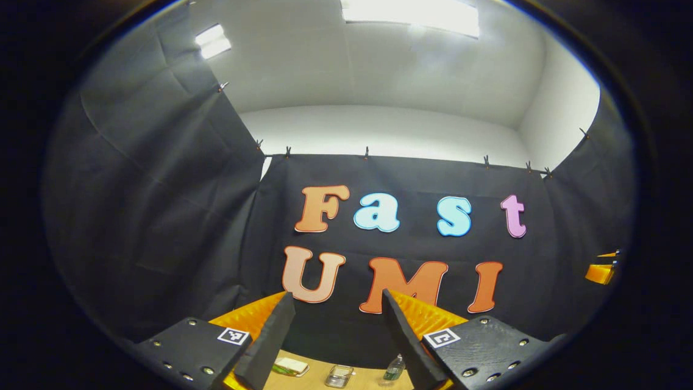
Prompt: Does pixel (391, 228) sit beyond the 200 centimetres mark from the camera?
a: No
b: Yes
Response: a: No

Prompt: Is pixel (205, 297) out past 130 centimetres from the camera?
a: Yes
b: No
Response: b: No

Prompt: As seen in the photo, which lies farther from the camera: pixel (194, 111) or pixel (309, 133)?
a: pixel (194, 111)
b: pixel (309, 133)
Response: b: pixel (309, 133)

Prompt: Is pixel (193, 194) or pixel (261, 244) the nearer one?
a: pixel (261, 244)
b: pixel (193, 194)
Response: b: pixel (193, 194)

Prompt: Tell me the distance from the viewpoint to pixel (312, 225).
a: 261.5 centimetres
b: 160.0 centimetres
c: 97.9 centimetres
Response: c: 97.9 centimetres

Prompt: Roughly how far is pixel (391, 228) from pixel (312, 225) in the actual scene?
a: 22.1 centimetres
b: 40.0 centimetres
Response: b: 40.0 centimetres

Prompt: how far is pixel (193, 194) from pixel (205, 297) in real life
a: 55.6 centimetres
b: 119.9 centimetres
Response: a: 55.6 centimetres

